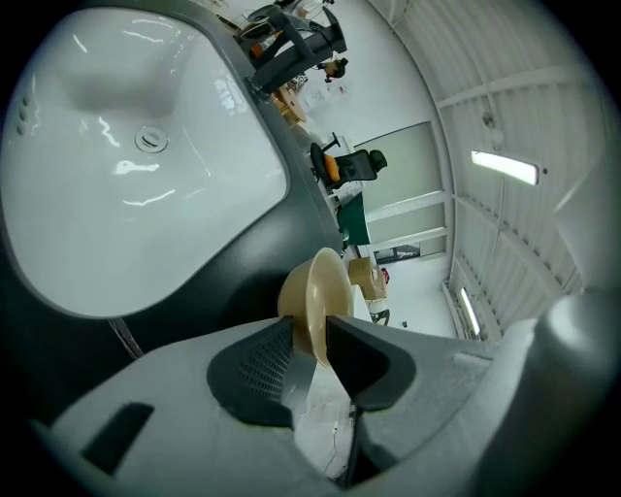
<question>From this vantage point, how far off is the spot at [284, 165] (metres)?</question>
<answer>0.22 m.</answer>
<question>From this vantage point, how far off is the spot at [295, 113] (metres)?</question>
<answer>1.26 m.</answer>
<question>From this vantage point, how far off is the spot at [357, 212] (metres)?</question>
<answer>2.76 m.</answer>
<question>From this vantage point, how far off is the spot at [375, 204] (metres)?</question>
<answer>3.23 m.</answer>
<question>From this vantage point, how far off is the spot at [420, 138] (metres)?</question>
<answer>2.17 m.</answer>
